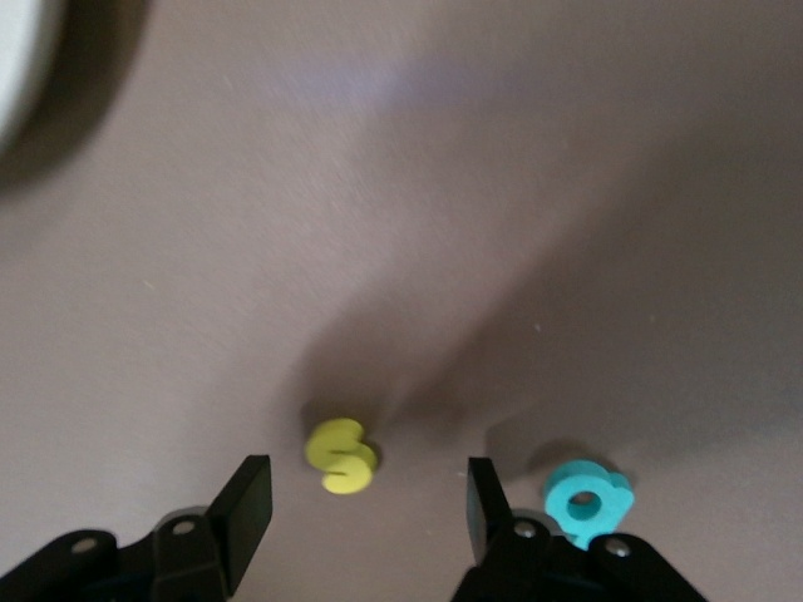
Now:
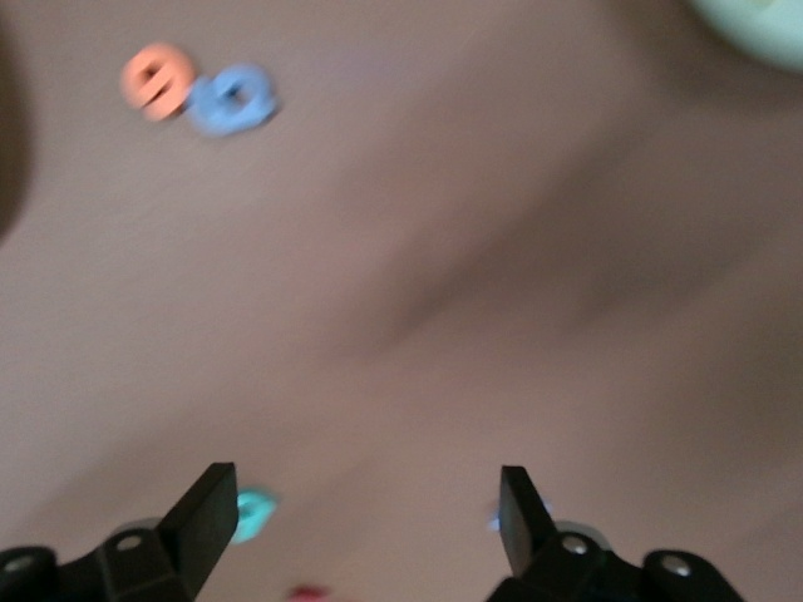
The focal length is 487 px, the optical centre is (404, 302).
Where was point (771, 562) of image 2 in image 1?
out of view
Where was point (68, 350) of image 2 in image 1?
[261, 231]
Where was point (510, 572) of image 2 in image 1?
on the gripper
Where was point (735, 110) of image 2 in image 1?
out of view
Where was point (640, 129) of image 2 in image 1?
out of view
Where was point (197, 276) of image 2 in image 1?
[470, 25]
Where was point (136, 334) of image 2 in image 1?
[366, 176]
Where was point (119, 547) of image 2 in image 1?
on the gripper
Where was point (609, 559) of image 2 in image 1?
on the gripper
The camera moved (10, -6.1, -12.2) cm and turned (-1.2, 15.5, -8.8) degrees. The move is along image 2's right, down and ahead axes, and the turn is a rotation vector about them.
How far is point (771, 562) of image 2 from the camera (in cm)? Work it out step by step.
Same point in image 1: out of view, so can't triangulate
Depth: about 32.9 cm
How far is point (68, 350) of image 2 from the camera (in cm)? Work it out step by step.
Same point in image 1: (261, 231)
Lens distortion: small
With the camera's turn undone = (261, 231) rotated by (1.2, -15.5, 8.8) degrees = (117, 176)
Parallax in y = 176 - 350 = -174 px
Pixels from centre = 176 - 302 = -126 px
Depth = (focal length * move down - pixels from centre * move ahead) / parallax = (487 * (-6.1) - (-126) * (-12.2)) / (-174) = (-2970.7 - 1537.2) / (-174) = -4507.9 / (-174) = 25.9 cm
